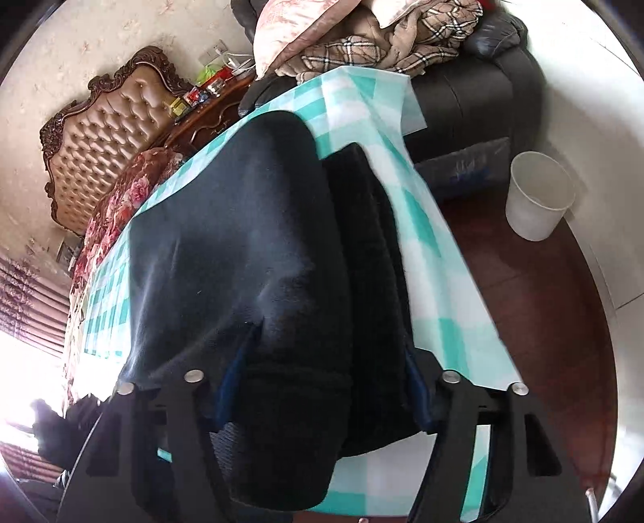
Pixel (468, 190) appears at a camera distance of 689 mm.
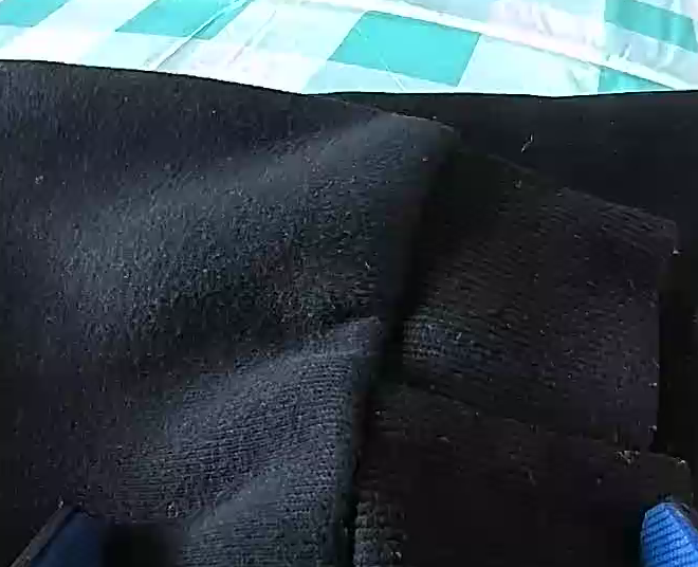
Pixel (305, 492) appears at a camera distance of 99 mm.
